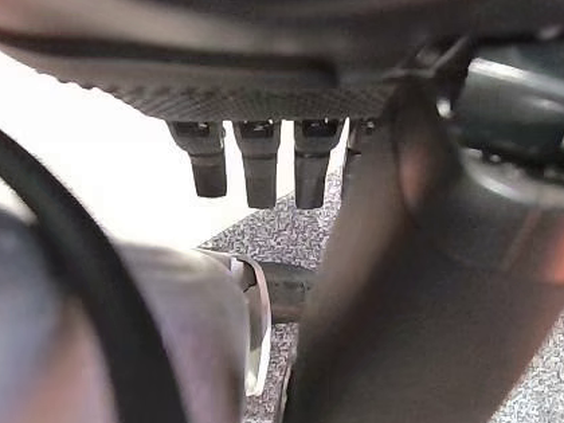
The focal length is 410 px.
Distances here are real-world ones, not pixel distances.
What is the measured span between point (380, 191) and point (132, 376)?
0.05 m

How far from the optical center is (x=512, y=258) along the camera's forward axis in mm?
54

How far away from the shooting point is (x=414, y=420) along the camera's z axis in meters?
0.07

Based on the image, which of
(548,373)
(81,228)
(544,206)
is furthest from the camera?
(548,373)

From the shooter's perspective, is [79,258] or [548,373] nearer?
[79,258]

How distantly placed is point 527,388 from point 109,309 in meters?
0.60

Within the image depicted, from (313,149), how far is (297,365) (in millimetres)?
84

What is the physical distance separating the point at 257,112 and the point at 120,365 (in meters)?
0.05

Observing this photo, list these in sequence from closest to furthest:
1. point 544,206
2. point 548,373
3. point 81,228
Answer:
point 544,206
point 81,228
point 548,373

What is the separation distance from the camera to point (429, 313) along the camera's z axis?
62 mm

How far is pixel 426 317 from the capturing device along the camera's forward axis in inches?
2.45

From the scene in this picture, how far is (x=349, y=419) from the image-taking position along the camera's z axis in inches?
3.03

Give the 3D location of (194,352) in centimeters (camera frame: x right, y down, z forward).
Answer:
(-2.2, 3.5, 10.0)

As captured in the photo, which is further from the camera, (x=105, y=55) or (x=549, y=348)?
(x=549, y=348)

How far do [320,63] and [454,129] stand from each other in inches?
0.83

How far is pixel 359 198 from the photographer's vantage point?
0.07 m

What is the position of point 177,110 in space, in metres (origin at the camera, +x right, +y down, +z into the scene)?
(-0.022, -0.021, 0.085)

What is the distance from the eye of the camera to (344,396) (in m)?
0.07

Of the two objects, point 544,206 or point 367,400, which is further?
point 367,400

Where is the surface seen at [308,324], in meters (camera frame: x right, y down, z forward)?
(0.005, 0.023, 0.083)

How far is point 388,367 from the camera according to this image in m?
0.07

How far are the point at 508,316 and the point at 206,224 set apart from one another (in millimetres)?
470

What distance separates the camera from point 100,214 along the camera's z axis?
50.1 centimetres
